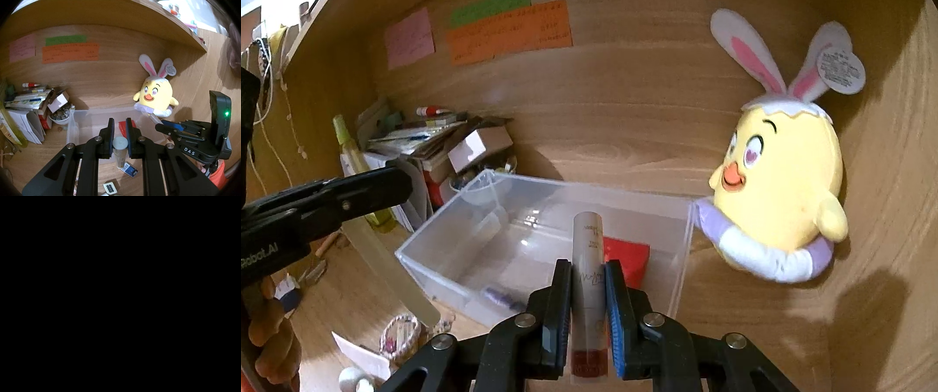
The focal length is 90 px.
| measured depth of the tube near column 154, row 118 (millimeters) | 196 |
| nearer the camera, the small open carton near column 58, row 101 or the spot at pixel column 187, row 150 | spot at pixel column 187, row 150 |
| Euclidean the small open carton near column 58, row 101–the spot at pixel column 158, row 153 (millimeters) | 297 |
